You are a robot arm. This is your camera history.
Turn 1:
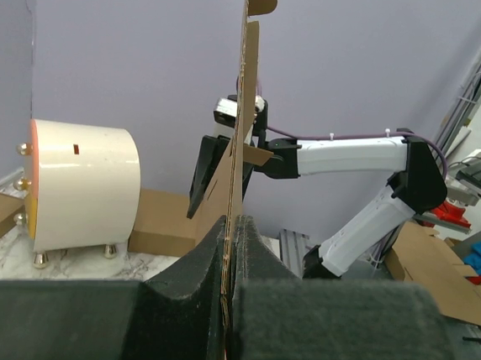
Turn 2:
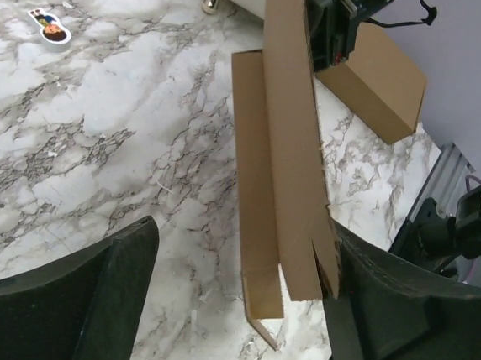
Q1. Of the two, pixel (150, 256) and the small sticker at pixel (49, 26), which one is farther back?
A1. The small sticker at pixel (49, 26).

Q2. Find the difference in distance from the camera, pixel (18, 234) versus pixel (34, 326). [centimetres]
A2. 24.5 cm.

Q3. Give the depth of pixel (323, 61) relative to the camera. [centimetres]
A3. 33.5 cm.

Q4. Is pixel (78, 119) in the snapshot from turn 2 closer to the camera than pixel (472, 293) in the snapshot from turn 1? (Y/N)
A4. Y.

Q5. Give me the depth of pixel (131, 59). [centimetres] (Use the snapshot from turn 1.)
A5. 81.6 cm.

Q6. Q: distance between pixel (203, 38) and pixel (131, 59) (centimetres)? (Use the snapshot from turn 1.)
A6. 18.7 cm.

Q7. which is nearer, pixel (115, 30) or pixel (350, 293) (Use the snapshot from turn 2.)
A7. Pixel (350, 293).

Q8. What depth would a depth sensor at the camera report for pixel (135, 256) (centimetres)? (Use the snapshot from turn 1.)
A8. 72.8 cm.

